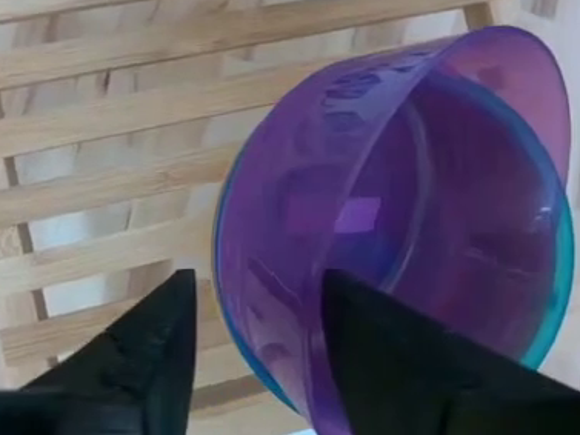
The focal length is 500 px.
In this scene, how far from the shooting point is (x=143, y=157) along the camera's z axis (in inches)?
8.04

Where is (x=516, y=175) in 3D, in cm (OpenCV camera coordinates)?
(7.2, -1.4, 17.3)

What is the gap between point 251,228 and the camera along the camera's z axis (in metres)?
0.134

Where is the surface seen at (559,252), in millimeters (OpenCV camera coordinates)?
(82, 11, 168)

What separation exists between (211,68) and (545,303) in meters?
0.155

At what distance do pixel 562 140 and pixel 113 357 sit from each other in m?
0.163

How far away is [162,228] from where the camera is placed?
8.00 inches

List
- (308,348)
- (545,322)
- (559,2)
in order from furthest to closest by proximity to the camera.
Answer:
(559,2) > (545,322) > (308,348)

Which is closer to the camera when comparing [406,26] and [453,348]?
[453,348]

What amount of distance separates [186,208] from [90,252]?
4.4cm

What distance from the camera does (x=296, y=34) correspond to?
22.6cm

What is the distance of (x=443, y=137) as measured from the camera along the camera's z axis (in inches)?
6.96

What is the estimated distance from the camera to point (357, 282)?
0.333 feet

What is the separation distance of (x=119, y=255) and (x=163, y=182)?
0.118 ft

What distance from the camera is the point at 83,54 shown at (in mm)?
196

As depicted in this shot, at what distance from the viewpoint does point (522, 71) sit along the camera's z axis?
160 mm

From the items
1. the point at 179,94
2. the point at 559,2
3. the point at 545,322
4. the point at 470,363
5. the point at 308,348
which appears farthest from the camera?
the point at 559,2

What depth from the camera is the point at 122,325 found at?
7.5 cm

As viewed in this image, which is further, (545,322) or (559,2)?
(559,2)

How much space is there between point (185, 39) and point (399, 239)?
0.121m

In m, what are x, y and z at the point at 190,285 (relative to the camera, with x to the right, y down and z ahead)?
(-0.019, 0.013, 0.095)

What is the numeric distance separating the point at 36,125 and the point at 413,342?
175mm

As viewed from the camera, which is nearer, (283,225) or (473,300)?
(283,225)
